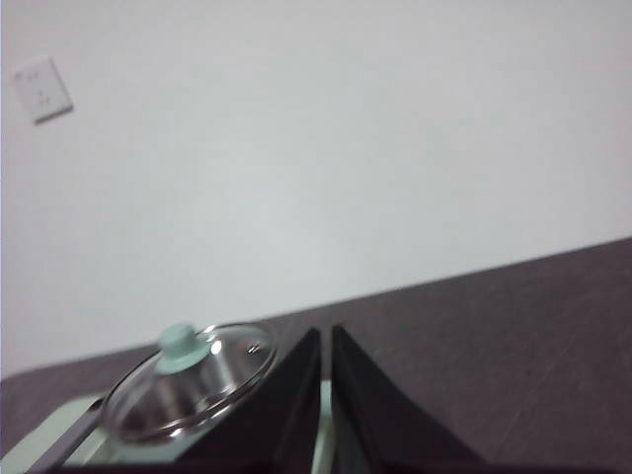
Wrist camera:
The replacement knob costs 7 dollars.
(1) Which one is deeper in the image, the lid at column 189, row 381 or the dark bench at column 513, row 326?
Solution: The dark bench
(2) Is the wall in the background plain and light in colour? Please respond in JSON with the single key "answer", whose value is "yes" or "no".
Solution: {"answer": "yes"}
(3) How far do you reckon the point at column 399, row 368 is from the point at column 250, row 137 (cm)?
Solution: 44.4 cm
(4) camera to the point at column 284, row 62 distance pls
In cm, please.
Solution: 71.3 cm
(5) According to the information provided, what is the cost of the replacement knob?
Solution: 7 dollars
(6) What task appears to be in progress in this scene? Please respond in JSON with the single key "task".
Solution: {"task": "handling cookware on a countertop"}
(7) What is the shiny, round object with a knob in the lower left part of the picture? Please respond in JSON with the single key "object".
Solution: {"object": "lid"}
